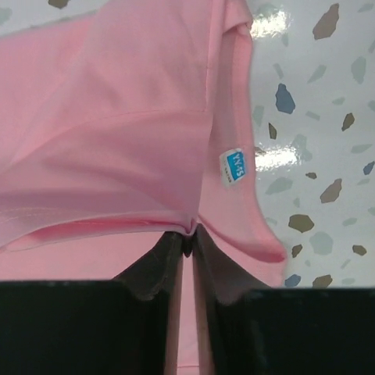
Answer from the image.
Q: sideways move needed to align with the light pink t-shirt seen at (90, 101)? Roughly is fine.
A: left: 3 in
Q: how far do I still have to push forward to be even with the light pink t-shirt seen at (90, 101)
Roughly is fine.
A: 4 in
